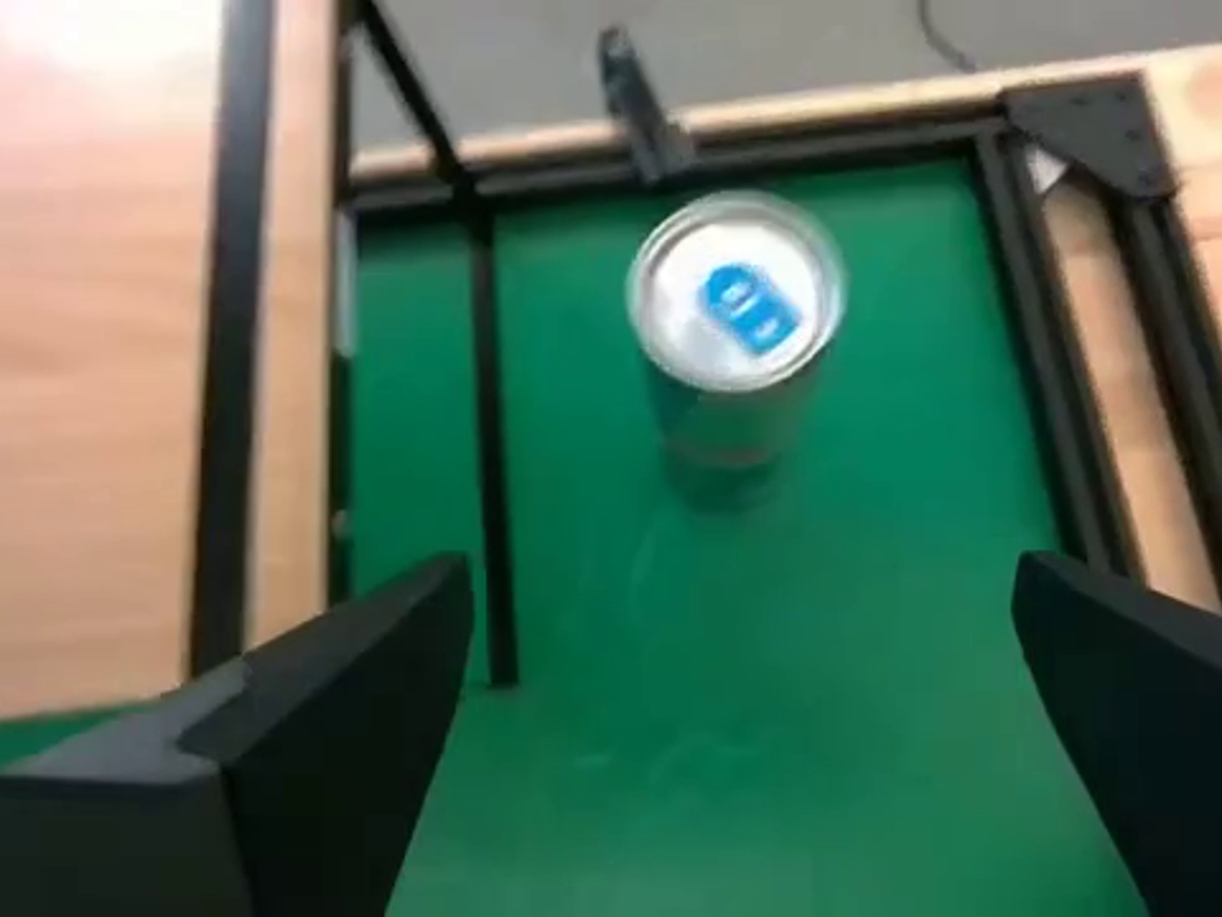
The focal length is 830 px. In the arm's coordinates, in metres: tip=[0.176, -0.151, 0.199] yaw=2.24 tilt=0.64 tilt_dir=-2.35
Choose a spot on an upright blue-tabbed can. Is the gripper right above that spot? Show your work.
Upright blue-tabbed can: at (739, 314)
Where the gripper would land: (761, 655)
Error right in the image ≈ -0.004 m
Error up in the image ≈ 0.079 m
Image right, in the arm's axes = (cos(yaw), sin(yaw)) = (cos(2.24), sin(2.24)) = (-0.620, 0.784)
Image up, in the arm's axes = (-sin(yaw), cos(yaw)) = (-0.784, -0.620)
Move = error right * image right + error up * image up = -0.004 * (-0.620, 0.784) + 0.079 * (-0.784, -0.620) = (-0.059, -0.052) m
Goal = tip + move = (0.176, -0.151) + (-0.059, -0.052) = (0.117, -0.203) m
Distance to move = sqrt((-0.059)^2 + (-0.052)^2) = 0.079 m
Lined up (within 0.02 m)? 0.079 >= 0.02, so no
